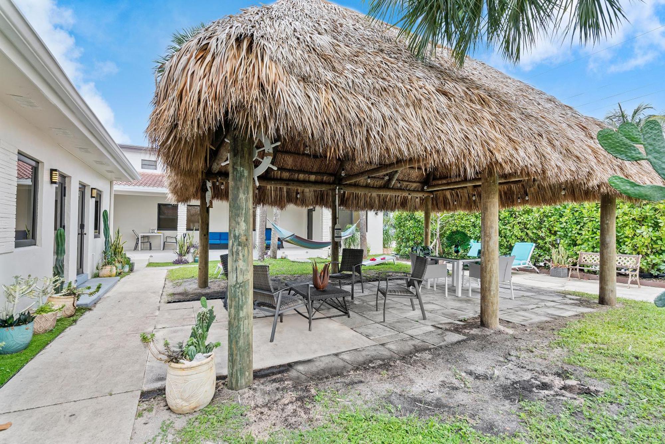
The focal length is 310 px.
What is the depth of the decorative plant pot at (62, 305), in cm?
373.2
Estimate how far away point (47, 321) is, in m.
3.193
